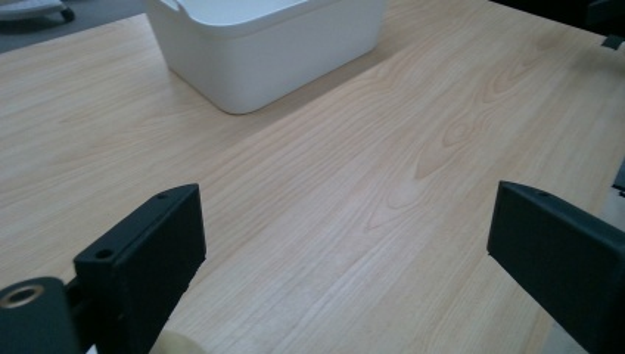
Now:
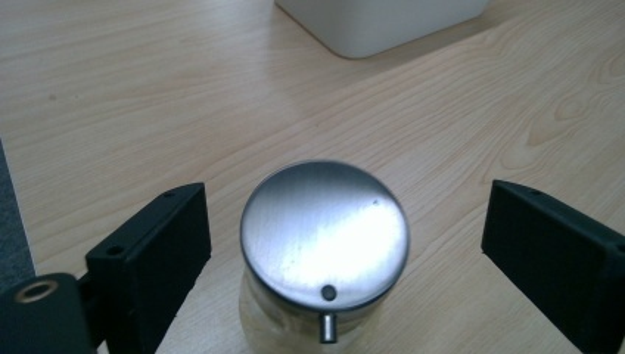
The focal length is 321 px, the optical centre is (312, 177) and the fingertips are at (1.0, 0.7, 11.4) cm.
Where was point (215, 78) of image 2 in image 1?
[94, 159]
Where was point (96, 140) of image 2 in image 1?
out of view
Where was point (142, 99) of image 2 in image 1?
[5, 196]
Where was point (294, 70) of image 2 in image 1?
[179, 136]
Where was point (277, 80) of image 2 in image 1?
[161, 150]
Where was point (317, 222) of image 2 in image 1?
out of view
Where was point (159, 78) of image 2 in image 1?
[30, 168]
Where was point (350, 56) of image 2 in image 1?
[237, 112]
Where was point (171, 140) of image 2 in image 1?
[34, 239]
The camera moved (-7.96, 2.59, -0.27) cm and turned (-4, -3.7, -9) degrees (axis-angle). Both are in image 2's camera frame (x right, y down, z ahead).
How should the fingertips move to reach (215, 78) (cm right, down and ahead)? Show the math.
Match in image 1: (94, 159)
Lens distortion: small
Corrected for the turn = (94, 159) rotated by (4, 3.7, 9) degrees = (128, 106)
Disparity in x = 128 - 215 = -87 px
Pixels from centre = 128 - 312 = -184 px
Depth = (focal length * move right - pixels from centre * move ahead) / disparity = (321 * (-7.96) - (-184) * (-0.27)) / (-87) = (-2555.16 - 49.68) / (-87) = -2604.84 / (-87) = 29.9 cm
Right of the camera = (x - centre x) * depth / focal length = (215 - 312) * 29.9 / 321 = -9.0 cm
Down from the camera = (y - centre y) * depth / focal length = (78 - 177) * 29.9 / 321 = -9.2 cm
From the fingertips = (right, down, depth) - fingertips = (-9.0, -9.2, 29.9) - (1.0, 0.7, 11.4) = (-10.0, -9.9, 18.5) cm
Between the fingers? no
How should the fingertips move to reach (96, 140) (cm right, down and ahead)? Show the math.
Match in image 1: out of view, so can't triangulate
Depth by eye ~ 24.1 cm
Right of the camera ~ -16.4 cm
Down from the camera ~ -2.8 cm
From the fingertips = (right, down, depth) - fingertips = (-16.4, -2.8, 24.1) - (1.0, 0.7, 11.4) = (-17.4, -3.5, 12.7) cm
Between the fingers? no
